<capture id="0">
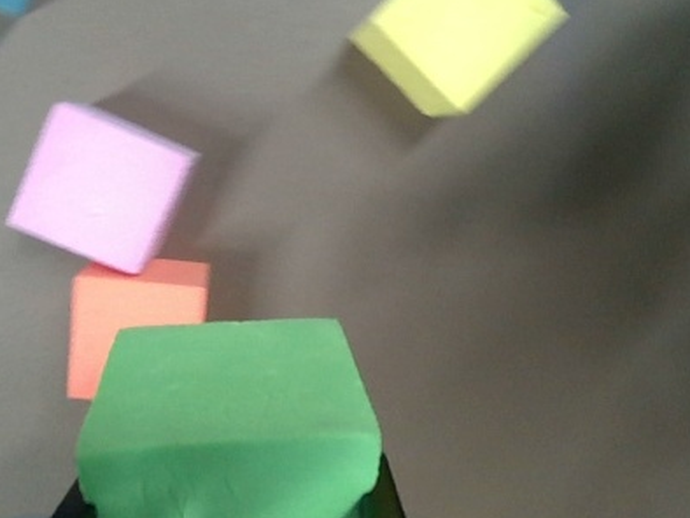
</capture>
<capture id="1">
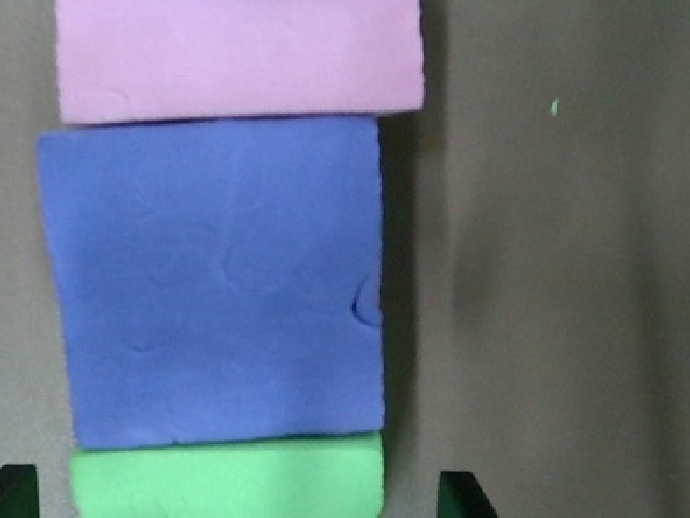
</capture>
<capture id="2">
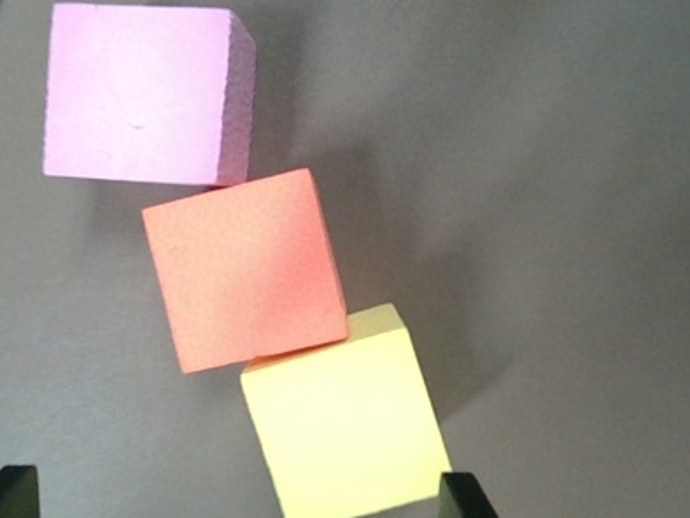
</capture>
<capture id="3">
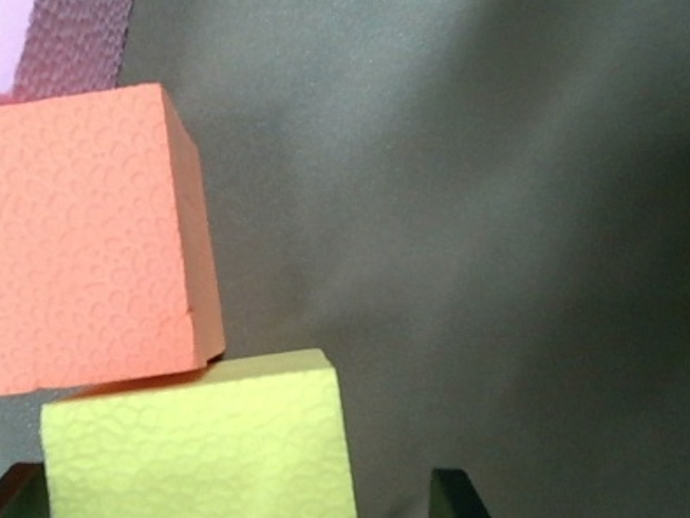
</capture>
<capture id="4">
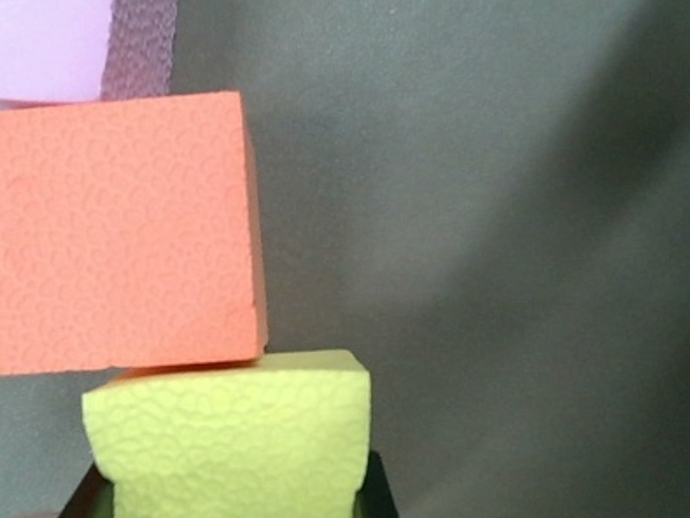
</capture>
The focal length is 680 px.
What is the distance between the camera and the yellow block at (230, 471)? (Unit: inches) ~5.3 inches
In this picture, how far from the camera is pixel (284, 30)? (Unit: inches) ~8.3 inches
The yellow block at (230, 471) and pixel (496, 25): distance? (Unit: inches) ~6.2 inches
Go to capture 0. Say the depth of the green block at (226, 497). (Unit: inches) ~5.0 inches
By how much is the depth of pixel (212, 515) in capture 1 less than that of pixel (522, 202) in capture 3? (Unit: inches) 3.1 inches
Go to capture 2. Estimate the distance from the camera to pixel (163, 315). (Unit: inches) ~11.6 inches
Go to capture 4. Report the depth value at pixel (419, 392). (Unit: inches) ~8.2 inches
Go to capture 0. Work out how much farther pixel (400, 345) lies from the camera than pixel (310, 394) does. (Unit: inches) ~9.8 inches
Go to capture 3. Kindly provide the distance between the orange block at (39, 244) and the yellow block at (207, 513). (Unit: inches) ~2.5 inches
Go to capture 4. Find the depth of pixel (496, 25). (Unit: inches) ~8.5 inches
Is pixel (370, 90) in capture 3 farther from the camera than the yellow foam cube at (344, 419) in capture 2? no
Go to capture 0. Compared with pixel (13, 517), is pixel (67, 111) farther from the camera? no
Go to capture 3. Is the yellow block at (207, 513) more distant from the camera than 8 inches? no
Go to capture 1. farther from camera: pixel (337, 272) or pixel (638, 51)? pixel (638, 51)
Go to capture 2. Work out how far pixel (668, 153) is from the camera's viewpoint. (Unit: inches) ~11.3 inches
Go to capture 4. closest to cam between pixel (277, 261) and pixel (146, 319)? pixel (146, 319)
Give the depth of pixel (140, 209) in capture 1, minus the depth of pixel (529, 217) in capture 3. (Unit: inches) -3.5 inches
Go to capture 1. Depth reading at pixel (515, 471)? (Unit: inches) ~7.6 inches
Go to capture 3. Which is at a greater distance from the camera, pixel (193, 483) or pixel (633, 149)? pixel (633, 149)
